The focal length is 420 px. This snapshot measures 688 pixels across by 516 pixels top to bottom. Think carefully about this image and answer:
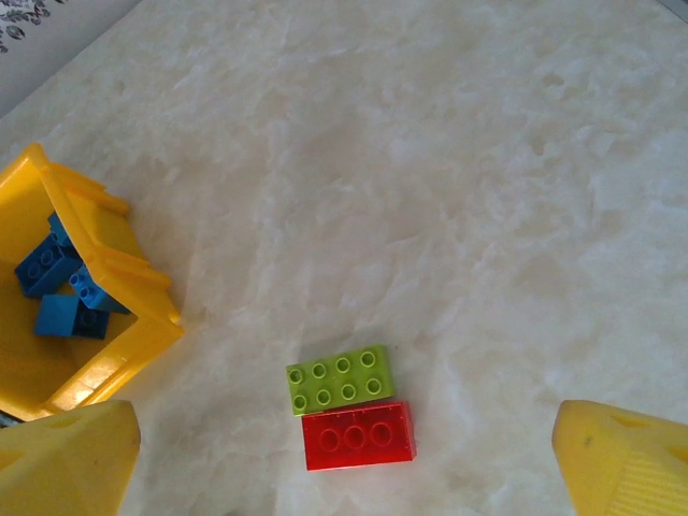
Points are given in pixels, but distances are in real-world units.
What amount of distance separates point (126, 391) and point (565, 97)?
38.6 centimetres

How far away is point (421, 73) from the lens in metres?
0.32

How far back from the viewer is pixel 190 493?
0.29m

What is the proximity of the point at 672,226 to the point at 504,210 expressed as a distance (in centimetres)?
9.2

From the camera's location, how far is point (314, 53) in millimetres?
352

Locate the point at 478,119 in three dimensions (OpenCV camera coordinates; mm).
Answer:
(94, -99, 293)

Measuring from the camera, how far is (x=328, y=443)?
25.2 cm

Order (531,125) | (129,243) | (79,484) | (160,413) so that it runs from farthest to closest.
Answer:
1. (129,243)
2. (160,413)
3. (531,125)
4. (79,484)

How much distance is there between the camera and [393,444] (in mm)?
240

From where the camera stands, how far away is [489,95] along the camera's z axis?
0.29 meters

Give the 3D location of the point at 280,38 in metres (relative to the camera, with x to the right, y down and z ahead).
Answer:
(-0.056, -0.197, 0.368)

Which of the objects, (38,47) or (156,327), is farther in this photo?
(38,47)

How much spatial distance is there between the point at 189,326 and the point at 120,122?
224 millimetres

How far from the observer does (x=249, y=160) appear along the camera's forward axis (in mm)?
346

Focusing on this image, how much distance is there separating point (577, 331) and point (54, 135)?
0.50 meters

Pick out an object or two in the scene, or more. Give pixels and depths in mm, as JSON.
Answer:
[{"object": "studs-up green lego", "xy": [340, 378], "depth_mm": 259}]

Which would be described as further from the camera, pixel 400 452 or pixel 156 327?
pixel 156 327

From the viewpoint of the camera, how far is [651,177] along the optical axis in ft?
0.82
